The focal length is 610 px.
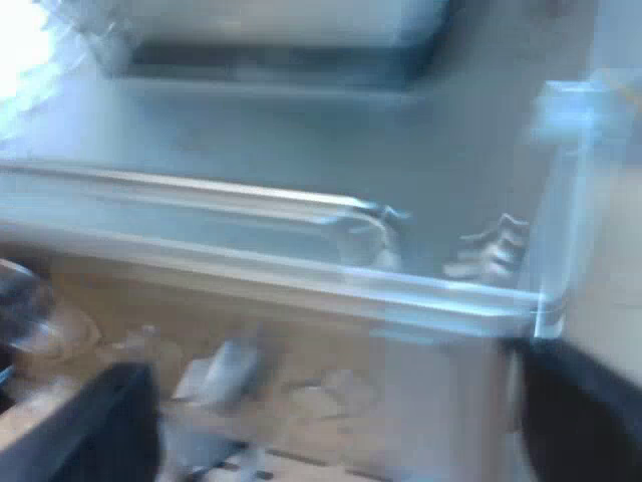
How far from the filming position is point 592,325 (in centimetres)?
47.5

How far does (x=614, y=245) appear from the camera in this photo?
0.519 metres

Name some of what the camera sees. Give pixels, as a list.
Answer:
- metal rail (251, 201)

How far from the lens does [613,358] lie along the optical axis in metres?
0.455
